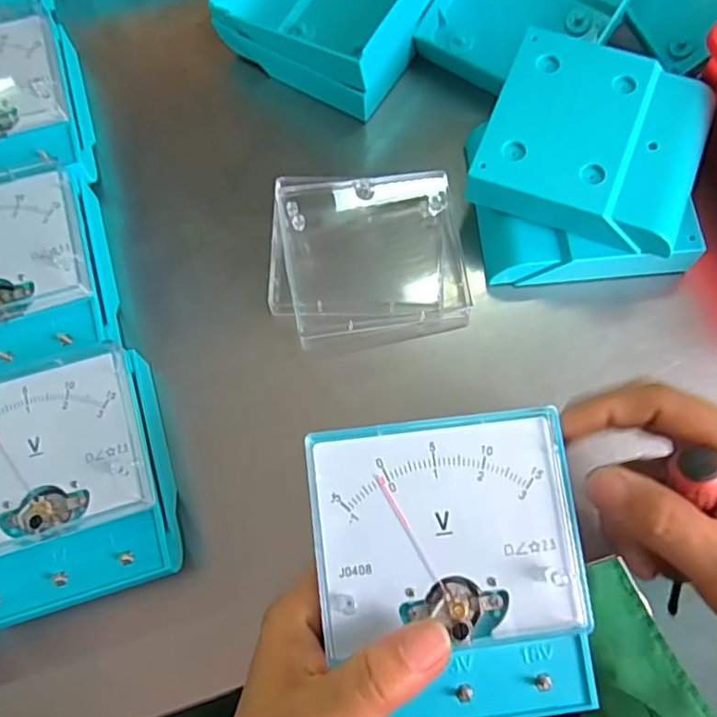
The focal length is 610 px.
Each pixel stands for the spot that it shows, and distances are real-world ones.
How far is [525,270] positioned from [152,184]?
23.1 centimetres

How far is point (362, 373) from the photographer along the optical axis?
0.35 m

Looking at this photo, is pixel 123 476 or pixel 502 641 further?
pixel 123 476

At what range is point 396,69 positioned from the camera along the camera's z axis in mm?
391

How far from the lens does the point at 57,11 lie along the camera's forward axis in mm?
430

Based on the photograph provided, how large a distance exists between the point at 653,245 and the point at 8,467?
0.34 m

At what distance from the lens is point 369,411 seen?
13.64 inches

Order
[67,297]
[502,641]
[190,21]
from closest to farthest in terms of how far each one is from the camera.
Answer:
[502,641], [67,297], [190,21]

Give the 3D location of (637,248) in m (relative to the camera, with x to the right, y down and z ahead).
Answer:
(0.148, -0.057, 0.323)

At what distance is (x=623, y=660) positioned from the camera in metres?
0.45

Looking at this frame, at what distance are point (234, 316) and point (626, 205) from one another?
21.9cm

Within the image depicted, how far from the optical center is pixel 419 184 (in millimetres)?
353

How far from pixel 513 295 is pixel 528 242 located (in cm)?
3.3

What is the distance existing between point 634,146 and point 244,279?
22.4 cm

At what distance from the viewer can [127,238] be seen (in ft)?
1.23

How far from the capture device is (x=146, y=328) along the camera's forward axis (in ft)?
1.16

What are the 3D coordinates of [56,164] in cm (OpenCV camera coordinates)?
(-16.3, -10.4, 34.6)

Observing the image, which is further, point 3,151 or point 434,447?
point 3,151

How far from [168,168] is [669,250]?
29.6cm

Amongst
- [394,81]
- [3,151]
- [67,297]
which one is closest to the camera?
[67,297]

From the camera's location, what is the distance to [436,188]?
351 mm

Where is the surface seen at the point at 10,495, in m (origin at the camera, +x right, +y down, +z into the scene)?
(-0.160, 0.064, 0.284)

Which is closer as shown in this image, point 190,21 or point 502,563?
point 502,563
